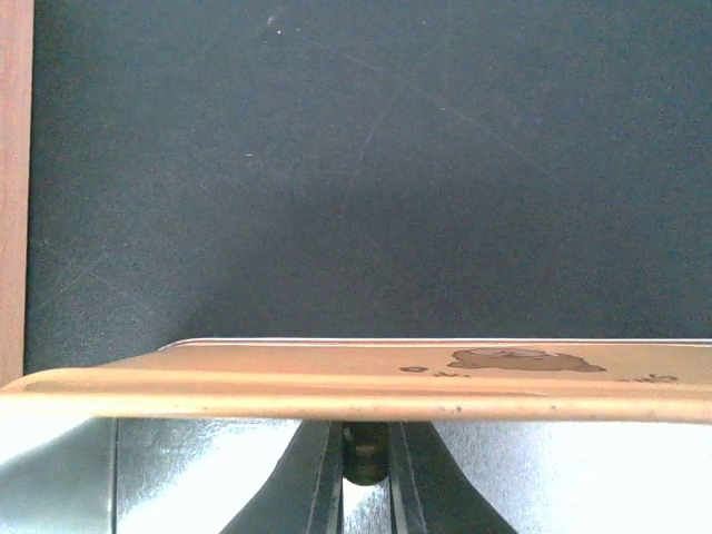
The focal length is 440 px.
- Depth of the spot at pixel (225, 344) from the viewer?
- about 0.106 m
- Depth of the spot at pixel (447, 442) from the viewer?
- about 0.098 m
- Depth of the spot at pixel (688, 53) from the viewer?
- about 0.100 m
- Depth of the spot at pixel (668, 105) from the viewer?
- about 0.100 m
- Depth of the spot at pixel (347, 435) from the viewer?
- about 0.085 m
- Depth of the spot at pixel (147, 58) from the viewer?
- about 0.113 m
